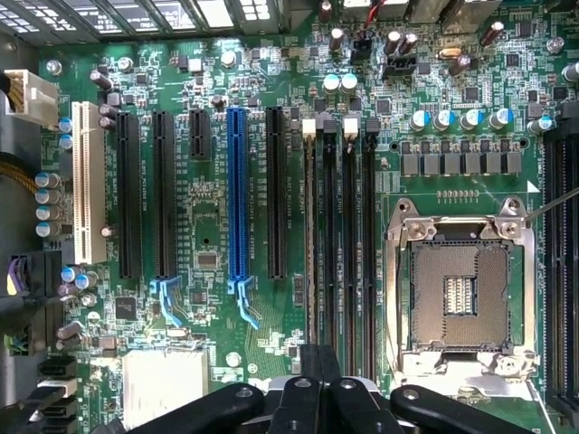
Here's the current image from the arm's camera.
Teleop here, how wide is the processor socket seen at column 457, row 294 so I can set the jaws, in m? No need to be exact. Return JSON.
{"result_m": 0.08}
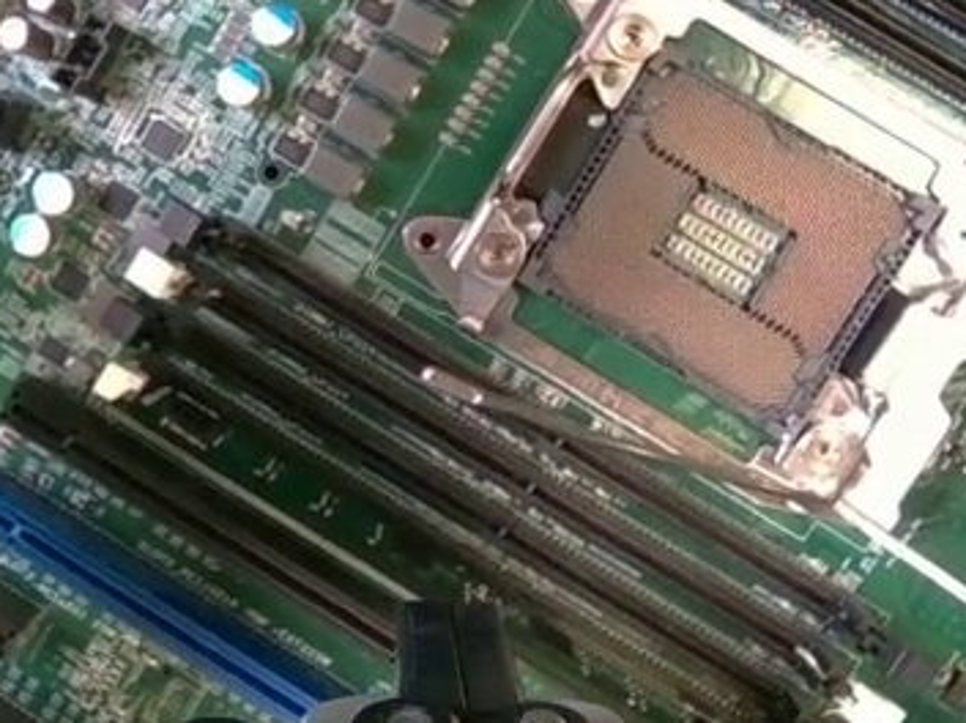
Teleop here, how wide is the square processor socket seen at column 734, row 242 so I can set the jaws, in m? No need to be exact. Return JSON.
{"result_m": 0.06}
